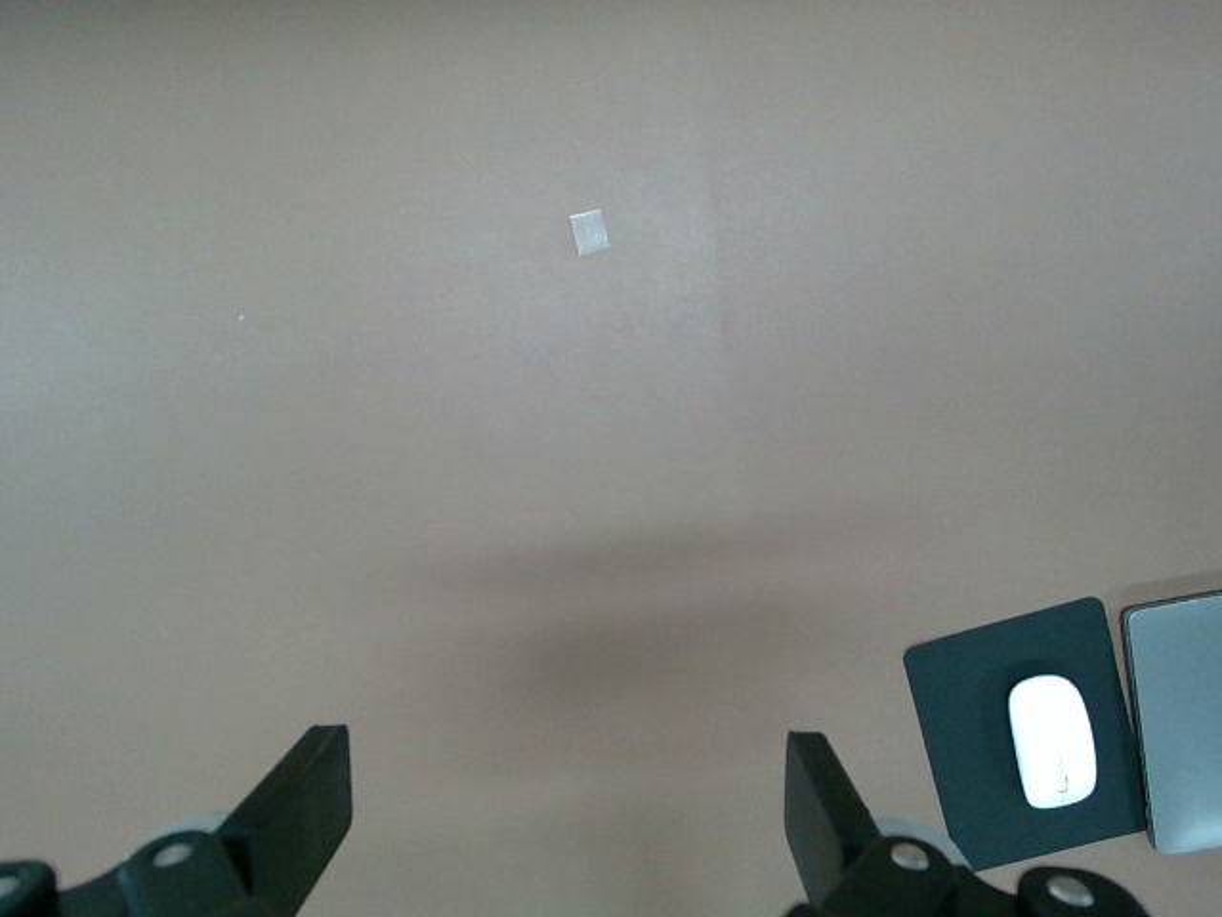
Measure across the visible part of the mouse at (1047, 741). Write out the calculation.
Actual size: about 6.0 cm
Edge pixels: (1014, 748), (1090, 733)
Size in the image = sqrt((1090 - 1014)^2 + (748 - 733)^2) = 77 px
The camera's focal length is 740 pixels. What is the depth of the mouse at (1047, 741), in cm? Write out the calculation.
Depth = focal length * actual size / size in the image = 740 * 6.0 / 77 = 57.7 cm
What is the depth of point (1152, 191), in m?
0.541
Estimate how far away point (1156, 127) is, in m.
0.535
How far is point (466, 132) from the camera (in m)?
0.550
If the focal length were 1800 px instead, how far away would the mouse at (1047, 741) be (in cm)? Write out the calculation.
Depth = focal length * actual size / size in the image = 1800 * 6.0 / 77 = 140.3 cm
